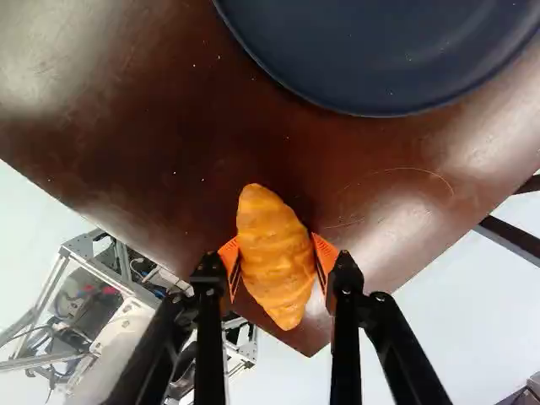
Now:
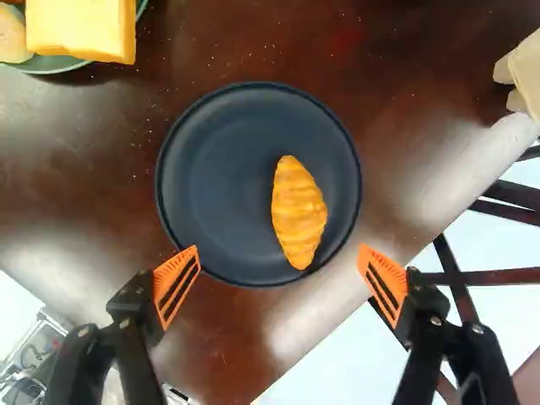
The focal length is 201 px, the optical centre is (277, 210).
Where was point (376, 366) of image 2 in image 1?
[426, 321]
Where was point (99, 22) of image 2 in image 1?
out of view
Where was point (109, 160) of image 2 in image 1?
out of view
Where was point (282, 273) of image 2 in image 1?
[426, 84]
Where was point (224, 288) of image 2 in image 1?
[310, 132]
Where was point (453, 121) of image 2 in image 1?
out of view
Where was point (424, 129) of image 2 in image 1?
out of view
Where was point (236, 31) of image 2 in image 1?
out of view
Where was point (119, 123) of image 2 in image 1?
out of view
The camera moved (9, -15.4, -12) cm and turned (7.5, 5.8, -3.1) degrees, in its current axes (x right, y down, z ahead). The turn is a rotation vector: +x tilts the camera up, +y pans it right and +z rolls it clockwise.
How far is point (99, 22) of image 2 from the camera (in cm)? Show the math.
Match in image 1: out of view, so can't triangulate
Depth by eye ≈ 18.2 cm
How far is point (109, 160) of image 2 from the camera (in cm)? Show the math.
Match in image 1: out of view, so can't triangulate
Depth by eye ≈ 24.7 cm
